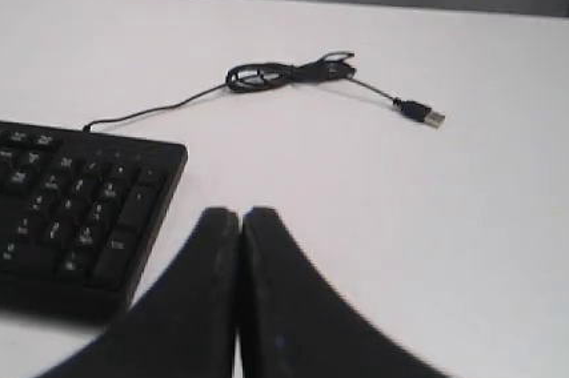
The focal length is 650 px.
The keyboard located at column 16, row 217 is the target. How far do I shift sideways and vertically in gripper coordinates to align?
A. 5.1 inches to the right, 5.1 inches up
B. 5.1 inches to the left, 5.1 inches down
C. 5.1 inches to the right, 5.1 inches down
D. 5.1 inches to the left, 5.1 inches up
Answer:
B. 5.1 inches to the left, 5.1 inches down
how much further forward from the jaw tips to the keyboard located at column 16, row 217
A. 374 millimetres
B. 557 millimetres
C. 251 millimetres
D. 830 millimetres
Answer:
C. 251 millimetres
